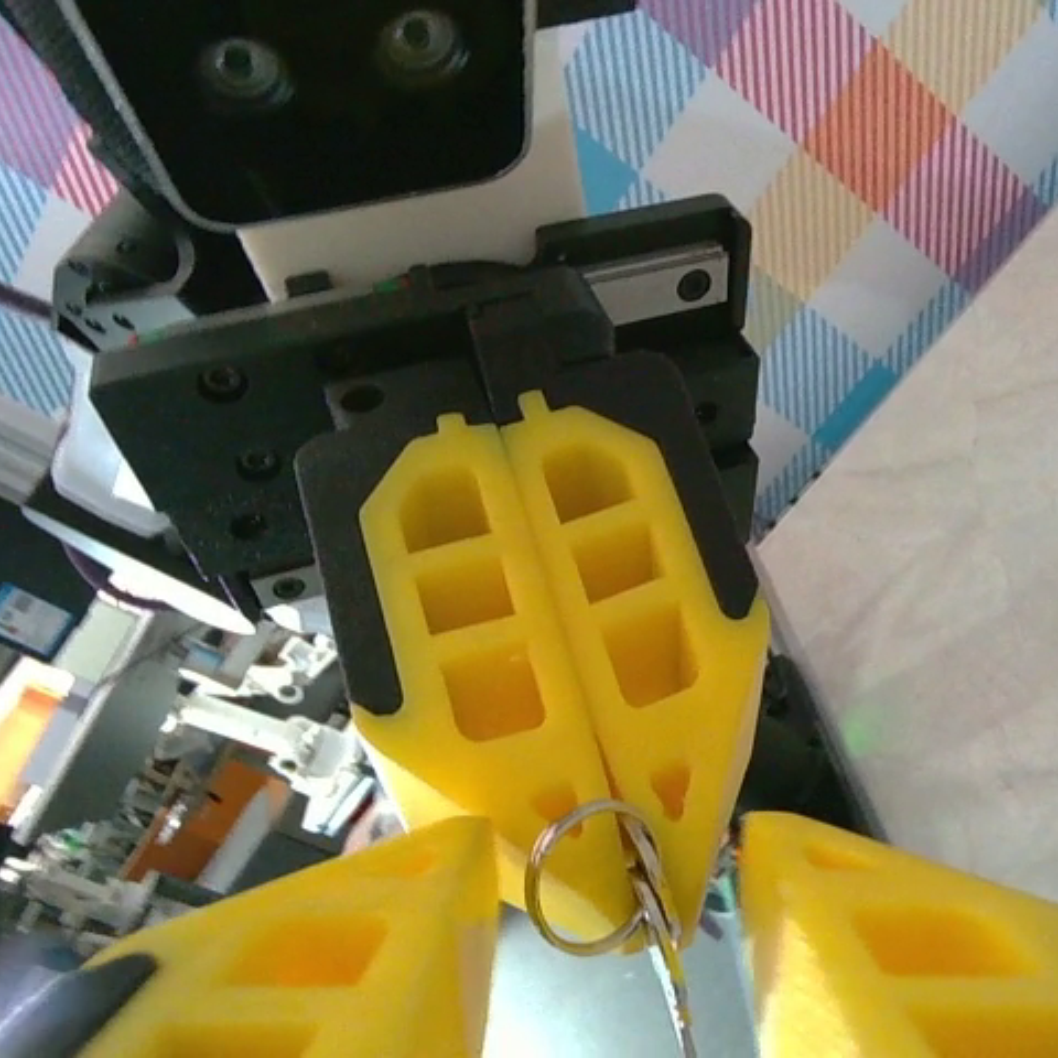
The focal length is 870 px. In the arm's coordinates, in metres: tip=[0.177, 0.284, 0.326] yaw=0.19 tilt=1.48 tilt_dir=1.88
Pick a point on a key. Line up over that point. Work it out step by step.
Key: pixel (664, 937)
Where the gripper would land: (616, 858)
Error right in the image: about -0.001 m
Error up in the image: about -0.006 m
Image right, in the arm's axes = (cos(yaw), sin(yaw)) = (cos(0.19), sin(0.19)) = (0.982, 0.189)
Image up, in the arm's axes = (-sin(yaw), cos(yaw)) = (-0.189, 0.982)
Move = error right * image right + error up * image up = -0.001 * (0.982, 0.189) + (-0.006) * (-0.189, 0.982) = (0.000, -0.006) m
Goal = tip + move = (0.177, 0.284) + (0.000, -0.006) = (0.177, 0.278) m
Length of the move = sqrt(0.000^2 + (-0.006)^2) = 0.006 m
Already lined up (within 0.02 m)? 0.006 < 0.02, so yes
